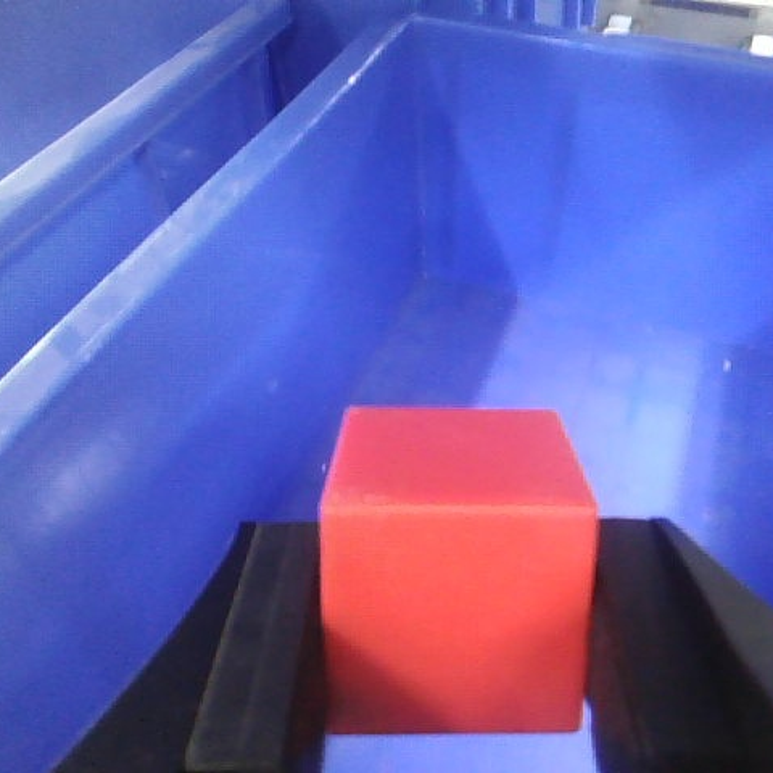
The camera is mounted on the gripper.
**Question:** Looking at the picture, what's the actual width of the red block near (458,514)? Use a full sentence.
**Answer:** From the image, the width of the red block near (458,514) is estimated at 0.034 m.

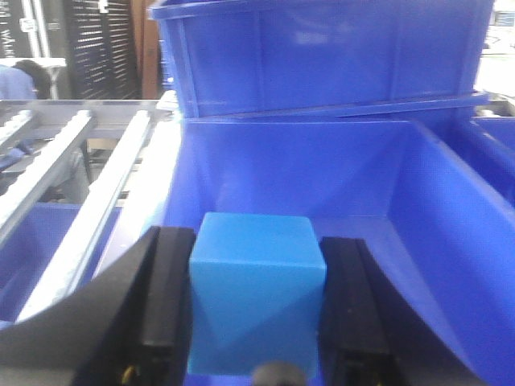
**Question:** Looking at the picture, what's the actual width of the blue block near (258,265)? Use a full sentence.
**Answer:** From the image, the width of the blue block near (258,265) is estimated at 0.033 m.

